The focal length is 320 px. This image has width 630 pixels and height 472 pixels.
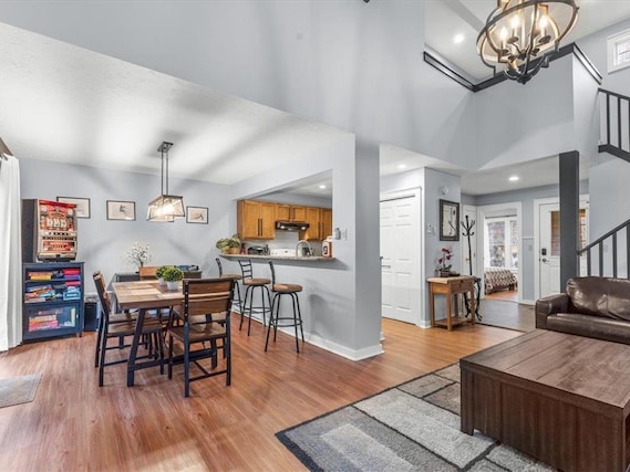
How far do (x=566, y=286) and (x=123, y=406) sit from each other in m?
4.84

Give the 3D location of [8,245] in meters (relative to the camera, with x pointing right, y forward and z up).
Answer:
(-3.39, 3.64, -0.11)

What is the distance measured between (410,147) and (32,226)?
16.6 feet

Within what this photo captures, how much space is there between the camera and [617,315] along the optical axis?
326cm

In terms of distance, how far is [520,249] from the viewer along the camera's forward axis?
6537 millimetres

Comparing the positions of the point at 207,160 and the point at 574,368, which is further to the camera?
the point at 207,160

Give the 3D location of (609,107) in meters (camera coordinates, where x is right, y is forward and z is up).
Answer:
(4.62, 4.86, 2.01)

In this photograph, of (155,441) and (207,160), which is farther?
(207,160)

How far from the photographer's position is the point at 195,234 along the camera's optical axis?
20.2ft

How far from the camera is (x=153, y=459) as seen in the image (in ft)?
6.11

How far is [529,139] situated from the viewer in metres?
4.41

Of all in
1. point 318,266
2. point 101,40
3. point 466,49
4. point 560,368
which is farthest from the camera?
point 466,49

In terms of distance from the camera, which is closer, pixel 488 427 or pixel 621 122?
pixel 488 427

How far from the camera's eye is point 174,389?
275cm

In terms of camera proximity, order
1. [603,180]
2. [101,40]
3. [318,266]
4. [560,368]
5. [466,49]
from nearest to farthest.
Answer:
[560,368] → [101,40] → [318,266] → [603,180] → [466,49]

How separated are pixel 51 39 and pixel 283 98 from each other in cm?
168

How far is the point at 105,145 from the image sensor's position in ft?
13.7

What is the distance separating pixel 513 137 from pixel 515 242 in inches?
220

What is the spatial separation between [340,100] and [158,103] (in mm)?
1767

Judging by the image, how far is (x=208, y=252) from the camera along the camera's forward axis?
6.30m

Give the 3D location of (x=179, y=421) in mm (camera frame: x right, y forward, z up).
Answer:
(-936, 2249, -1294)

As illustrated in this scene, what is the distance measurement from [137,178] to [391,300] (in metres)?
4.83

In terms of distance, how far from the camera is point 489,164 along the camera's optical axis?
491cm
